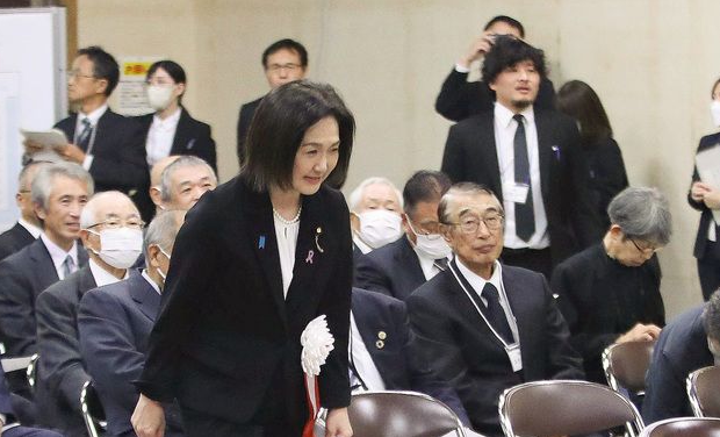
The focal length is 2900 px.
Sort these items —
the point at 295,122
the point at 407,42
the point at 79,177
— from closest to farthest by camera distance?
the point at 295,122, the point at 79,177, the point at 407,42

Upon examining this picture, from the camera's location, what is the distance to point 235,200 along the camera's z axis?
6949 mm

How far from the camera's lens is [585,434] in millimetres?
9531

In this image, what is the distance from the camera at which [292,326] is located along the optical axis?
7.04 meters

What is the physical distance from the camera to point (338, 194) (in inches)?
289

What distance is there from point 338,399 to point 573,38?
9533 millimetres

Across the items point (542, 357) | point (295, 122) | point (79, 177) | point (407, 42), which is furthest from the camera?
point (407, 42)

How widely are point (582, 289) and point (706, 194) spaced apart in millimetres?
1623

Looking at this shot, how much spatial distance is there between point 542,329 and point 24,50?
15.9 ft

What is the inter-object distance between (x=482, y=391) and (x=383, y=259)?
1761mm

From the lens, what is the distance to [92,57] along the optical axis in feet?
49.9

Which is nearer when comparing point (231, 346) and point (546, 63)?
point (231, 346)

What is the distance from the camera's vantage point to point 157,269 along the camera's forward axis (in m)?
9.84

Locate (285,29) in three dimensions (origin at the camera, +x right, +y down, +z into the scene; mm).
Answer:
(-492, -1240, 19063)

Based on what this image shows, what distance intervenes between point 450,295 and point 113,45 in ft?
29.3

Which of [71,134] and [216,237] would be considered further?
[71,134]

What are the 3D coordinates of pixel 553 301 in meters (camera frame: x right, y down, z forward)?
(0.71, 0.31, 10.73)

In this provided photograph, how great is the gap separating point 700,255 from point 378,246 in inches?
66.4

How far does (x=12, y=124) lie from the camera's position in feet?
48.1

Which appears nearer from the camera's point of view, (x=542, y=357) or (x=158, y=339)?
(x=158, y=339)

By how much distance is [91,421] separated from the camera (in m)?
9.39

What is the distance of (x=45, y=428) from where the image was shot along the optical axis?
34.1 feet

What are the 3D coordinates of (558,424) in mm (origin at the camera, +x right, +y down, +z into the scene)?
(638, 664, 9352)
